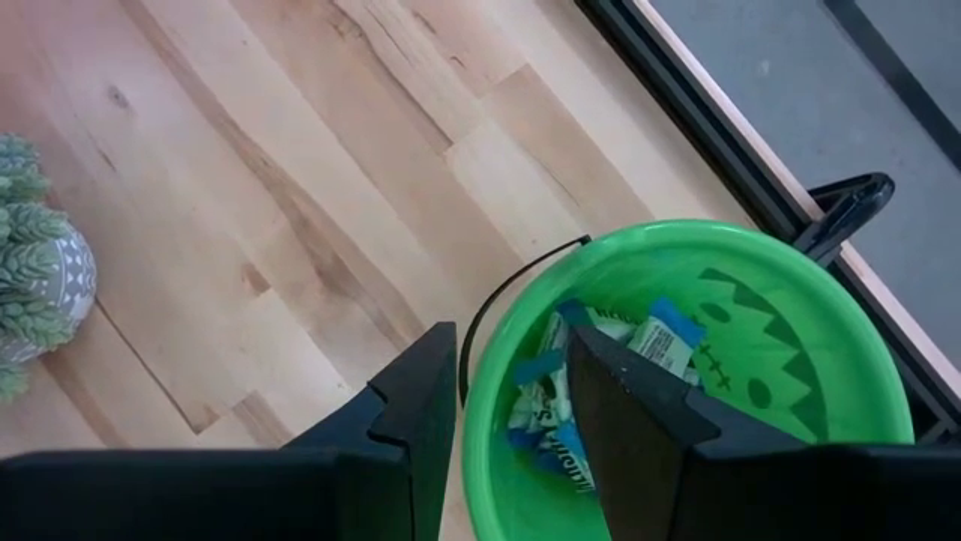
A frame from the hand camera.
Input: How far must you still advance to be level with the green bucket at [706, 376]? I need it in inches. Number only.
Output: 5.4
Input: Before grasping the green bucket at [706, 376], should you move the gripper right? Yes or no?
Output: yes
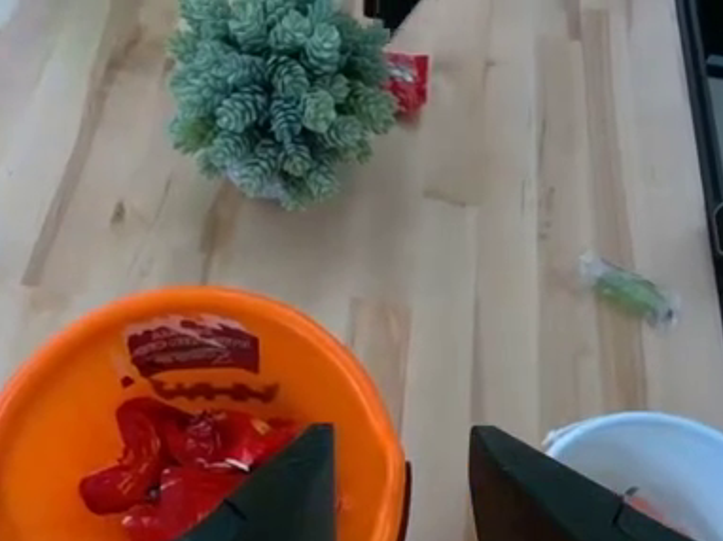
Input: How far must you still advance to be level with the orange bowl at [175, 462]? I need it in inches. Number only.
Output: 6.8
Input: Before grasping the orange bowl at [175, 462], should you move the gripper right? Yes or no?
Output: no
